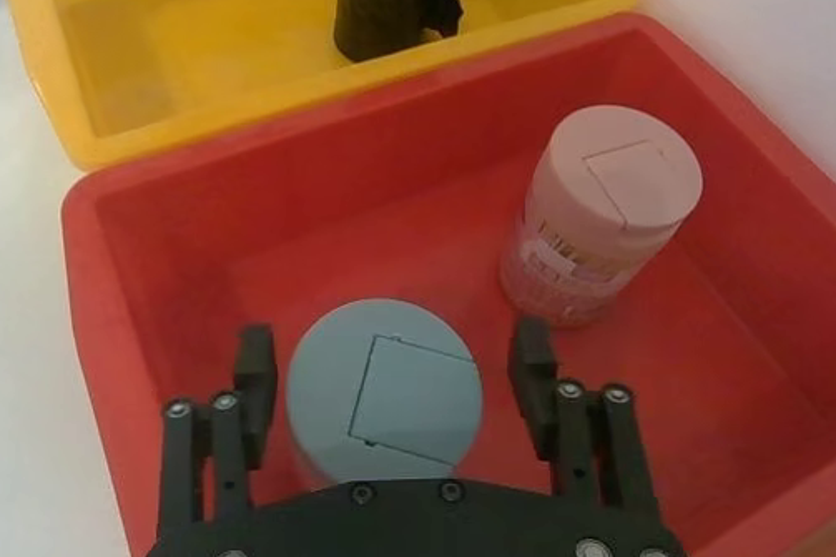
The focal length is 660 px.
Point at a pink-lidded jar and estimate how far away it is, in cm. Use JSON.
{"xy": [604, 215], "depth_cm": 19.4}
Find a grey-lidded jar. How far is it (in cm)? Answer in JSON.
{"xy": [381, 391], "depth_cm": 15.7}
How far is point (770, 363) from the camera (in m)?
0.249
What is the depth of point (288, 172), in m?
0.232
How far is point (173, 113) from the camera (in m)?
0.307
